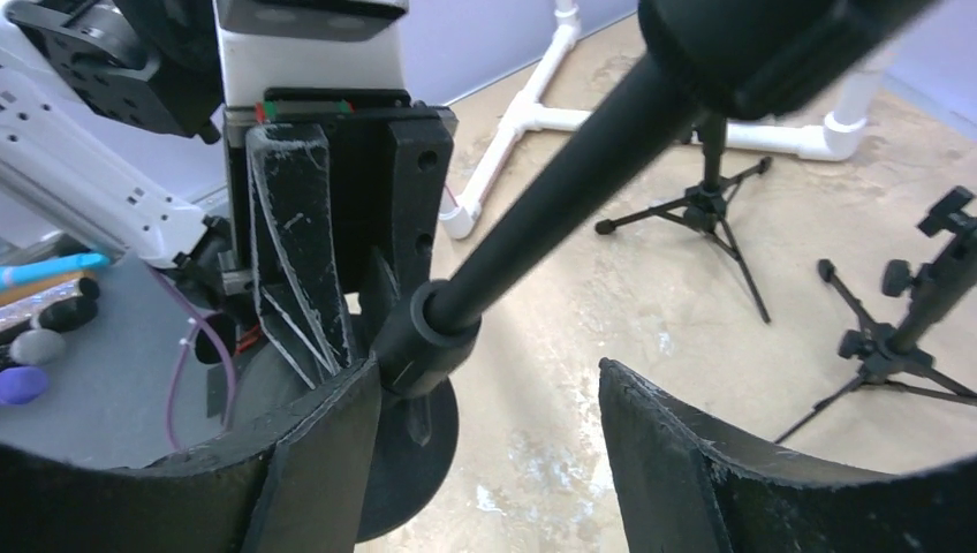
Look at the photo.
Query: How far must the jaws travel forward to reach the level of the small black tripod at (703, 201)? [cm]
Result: 27.8
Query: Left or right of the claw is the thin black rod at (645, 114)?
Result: right
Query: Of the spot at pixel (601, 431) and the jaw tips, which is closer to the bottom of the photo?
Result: the spot at pixel (601, 431)
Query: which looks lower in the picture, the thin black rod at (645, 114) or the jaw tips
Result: the jaw tips
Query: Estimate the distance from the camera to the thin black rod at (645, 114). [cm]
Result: 6.1
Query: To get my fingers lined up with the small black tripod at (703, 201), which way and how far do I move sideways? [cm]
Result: 18.7 right
